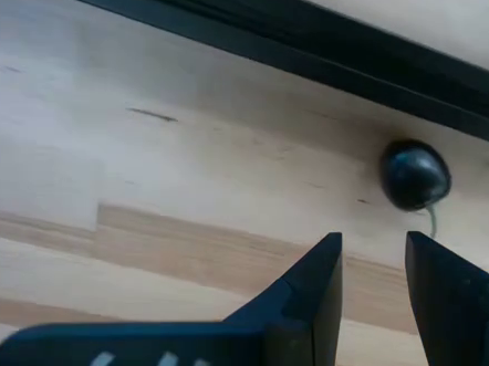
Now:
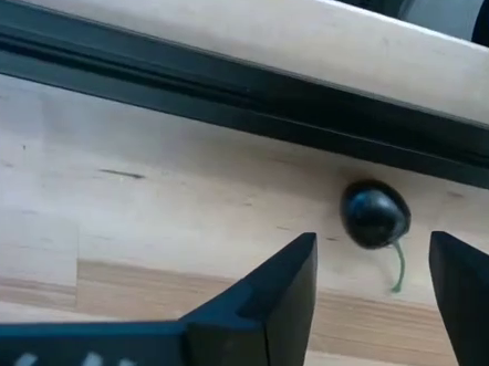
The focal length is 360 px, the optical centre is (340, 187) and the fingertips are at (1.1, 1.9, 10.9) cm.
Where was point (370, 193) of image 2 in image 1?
[413, 152]
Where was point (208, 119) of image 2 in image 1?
[257, 58]
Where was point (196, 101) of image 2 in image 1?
[247, 36]
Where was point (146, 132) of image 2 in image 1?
[183, 71]
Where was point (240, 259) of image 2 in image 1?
[268, 216]
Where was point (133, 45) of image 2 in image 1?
out of view
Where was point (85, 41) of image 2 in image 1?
out of view
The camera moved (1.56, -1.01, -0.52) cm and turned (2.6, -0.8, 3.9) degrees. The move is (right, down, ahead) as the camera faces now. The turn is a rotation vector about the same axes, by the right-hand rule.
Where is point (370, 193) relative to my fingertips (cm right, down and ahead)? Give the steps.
Same point in image 1: (413, 152)
Lens distortion: small
With the camera's turn undone = (413, 152) rotated by (-2.6, 0.8, -3.9) degrees = (416, 163)
Shift in x = 416 − 370 = 46 px
Pixels from centre = 416 − 340 = 76 px
Depth = (focal length × move right − pixels from centre × move ahead) ÷ shift = (360 × 1.56 − 76 × (-0.52)) ÷ 46 = (561.6 − (-39.52)) ÷ 46 = 601.12 ÷ 46 = 13.1 cm
Right of the camera = (x − centre x) × depth ÷ focal length = (370 − 340) × 13.1 ÷ 360 = 1.1 cm
Down from the camera = (y − centre y) × depth ÷ focal length = (193 − 187) × 13.1 ÷ 360 = 0.2 cm
From the fingertips = (right, down, depth) − fingertips = (1.1, 0.2, 13.1) − (1.1, 1.9, 10.9) = (0.0, -1.7, 2.2) cm
Is that point where the fingertips would close? no
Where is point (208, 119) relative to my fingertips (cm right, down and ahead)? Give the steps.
Same point in image 1: (257, 58)
Lens distortion: small
With the camera's turn undone = (257, 58) rotated by (-2.6, 0.8, -3.9) degrees = (256, 82)
Shift in x = 256 − 208 = 48 px
Pixels from centre = 256 − 340 = -84 px
Depth = (focal length × move right − pixels from centre × move ahead) ÷ shift = (360 × 1.56 − (-84) × (-0.52)) ÷ 48 = (561.6 − 43.68) ÷ 48 = 517.92 ÷ 48 = 10.8 cm
Right of the camera = (x − centre x) × depth ÷ focal length = (208 − 340) × 10.8 ÷ 360 = -4.0 cm
Down from the camera = (y − centre y) × depth ÷ focal length = (119 − 187) × 10.8 ÷ 360 = -2.0 cm
From the fingertips = (right, down, depth) − fingertips = (-4.0, -2.0, 10.8) − (1.1, 1.9, 10.9) = (-5.1, -3.9, -0.1) cm
Is that point where the fingertips would close? no
